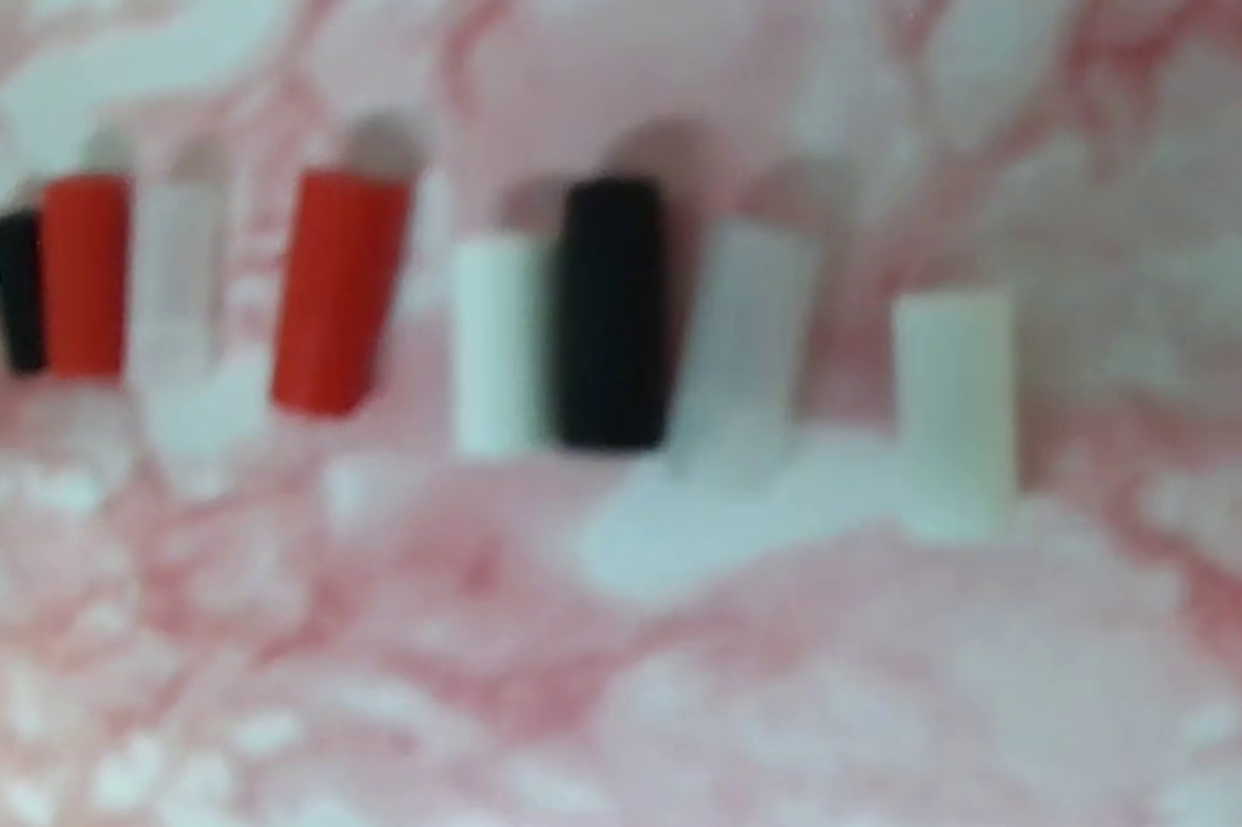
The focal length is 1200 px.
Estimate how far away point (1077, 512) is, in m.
0.156
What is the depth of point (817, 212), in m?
0.164
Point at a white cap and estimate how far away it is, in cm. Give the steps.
Location: (952, 366)
Edge pixels: (951, 291), (962, 540)
Size in pixels = √((962 − 951)² + (540 − 291)²) = 249 px
Real size ≈ 3.4 cm
Depth = focal length × real size ÷ size in pixels = 1200 × 3.4 ÷ 249 = 16.4 cm
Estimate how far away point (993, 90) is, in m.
0.157
